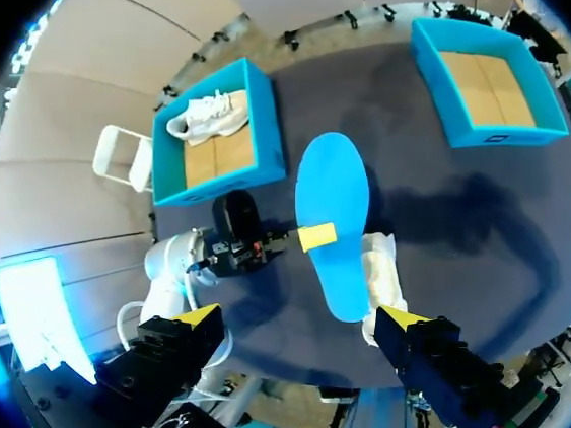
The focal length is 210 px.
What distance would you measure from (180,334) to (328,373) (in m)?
0.63

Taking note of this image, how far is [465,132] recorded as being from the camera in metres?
0.27

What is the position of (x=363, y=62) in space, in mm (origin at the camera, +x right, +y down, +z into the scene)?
(197, -411, 437)

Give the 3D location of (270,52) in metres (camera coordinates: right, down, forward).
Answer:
(-0.150, -1.345, 1.395)

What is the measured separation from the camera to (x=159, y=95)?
72.05 inches

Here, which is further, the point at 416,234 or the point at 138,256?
the point at 138,256

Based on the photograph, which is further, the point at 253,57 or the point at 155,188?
the point at 253,57

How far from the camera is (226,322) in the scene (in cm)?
63.7

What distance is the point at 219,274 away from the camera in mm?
290

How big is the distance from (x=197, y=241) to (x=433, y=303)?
1.714 feet

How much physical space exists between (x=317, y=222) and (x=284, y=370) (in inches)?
23.05

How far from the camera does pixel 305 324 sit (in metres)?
0.52

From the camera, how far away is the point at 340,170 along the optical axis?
9.45 inches

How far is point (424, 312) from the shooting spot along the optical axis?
1.296 ft

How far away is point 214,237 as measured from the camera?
0.31m

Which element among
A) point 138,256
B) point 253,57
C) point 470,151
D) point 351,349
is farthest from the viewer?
point 138,256

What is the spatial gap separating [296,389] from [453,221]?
1.86 m

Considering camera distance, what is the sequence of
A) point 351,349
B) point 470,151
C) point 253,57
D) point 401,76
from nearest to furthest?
1. point 470,151
2. point 401,76
3. point 351,349
4. point 253,57

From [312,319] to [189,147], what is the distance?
0.67 m

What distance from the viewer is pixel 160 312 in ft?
0.85

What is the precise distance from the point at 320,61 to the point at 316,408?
2.34 meters

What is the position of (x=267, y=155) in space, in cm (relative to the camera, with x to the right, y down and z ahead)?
(-3.9, -12.3, 44.0)

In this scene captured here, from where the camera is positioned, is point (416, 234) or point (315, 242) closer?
point (315, 242)
